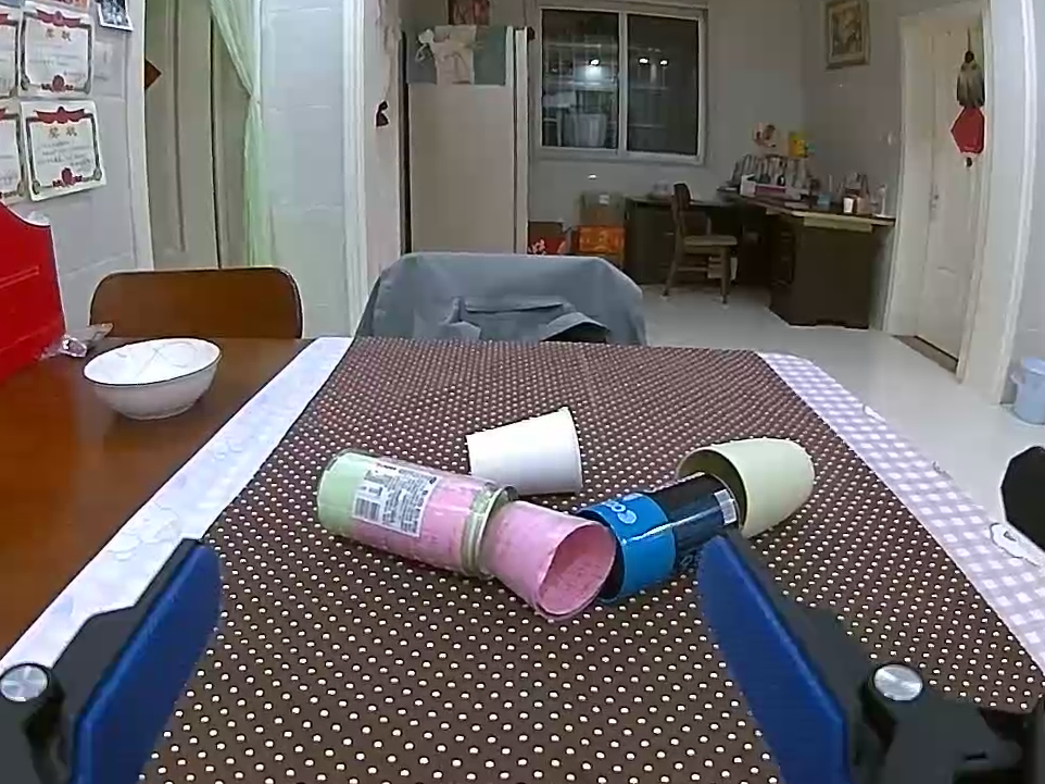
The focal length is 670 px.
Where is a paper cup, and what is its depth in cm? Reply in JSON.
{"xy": [527, 452], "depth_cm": 52.6}
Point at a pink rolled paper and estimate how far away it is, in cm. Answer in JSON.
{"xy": [559, 567], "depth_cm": 40.6}
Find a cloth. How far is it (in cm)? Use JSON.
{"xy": [451, 724], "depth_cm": 31.6}
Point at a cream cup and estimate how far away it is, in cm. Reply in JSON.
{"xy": [760, 480], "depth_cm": 44.5}
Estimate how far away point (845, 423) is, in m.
0.678
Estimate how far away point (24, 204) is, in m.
1.105
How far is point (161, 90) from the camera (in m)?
2.199
